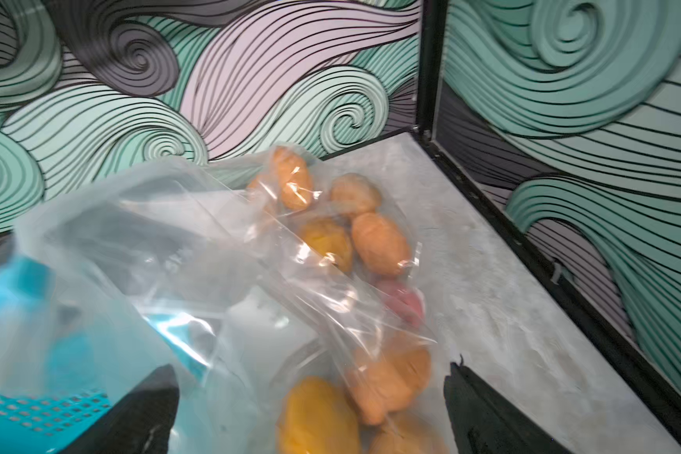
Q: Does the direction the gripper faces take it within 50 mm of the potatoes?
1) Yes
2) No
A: 2
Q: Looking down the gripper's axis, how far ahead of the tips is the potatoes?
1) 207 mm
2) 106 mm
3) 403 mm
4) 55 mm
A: 1
